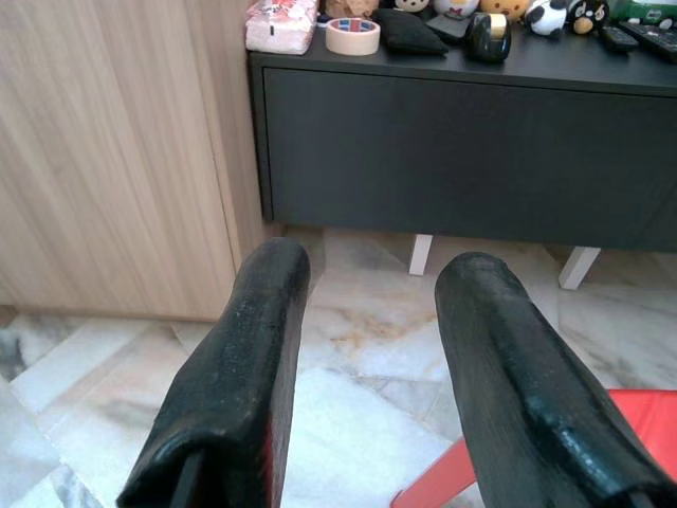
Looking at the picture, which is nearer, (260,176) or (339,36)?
(339,36)

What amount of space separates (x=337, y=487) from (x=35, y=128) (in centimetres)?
74.0

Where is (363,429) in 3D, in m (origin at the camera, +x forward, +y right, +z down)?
(0.820, 0.038, 0.339)

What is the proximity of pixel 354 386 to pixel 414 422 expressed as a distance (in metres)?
0.137

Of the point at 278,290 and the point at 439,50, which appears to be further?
the point at 439,50

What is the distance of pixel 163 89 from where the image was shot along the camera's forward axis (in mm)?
553

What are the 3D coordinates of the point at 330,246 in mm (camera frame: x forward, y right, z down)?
(1198, -36, -19)

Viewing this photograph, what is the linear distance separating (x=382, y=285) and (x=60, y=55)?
2.632ft

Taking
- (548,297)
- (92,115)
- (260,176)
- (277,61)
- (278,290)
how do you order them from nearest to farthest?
(278,290) < (92,115) < (277,61) < (260,176) < (548,297)

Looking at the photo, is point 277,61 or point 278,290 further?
point 277,61

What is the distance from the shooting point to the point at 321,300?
41.48 inches

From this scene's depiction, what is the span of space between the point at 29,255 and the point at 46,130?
0.297 meters

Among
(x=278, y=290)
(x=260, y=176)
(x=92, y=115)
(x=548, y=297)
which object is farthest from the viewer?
(x=548, y=297)

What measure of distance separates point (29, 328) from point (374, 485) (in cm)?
81.3

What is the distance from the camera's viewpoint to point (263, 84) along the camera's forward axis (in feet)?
2.334

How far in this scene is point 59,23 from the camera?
1.652 feet

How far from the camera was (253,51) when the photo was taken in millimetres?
686

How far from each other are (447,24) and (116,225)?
2.307 feet

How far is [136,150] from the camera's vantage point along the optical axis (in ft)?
2.031

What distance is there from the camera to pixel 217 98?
57.6 centimetres

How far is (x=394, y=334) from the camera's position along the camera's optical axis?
38.95 inches

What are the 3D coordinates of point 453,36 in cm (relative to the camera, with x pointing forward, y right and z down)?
(77.3, 19.9, -39.4)

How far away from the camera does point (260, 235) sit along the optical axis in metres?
0.891
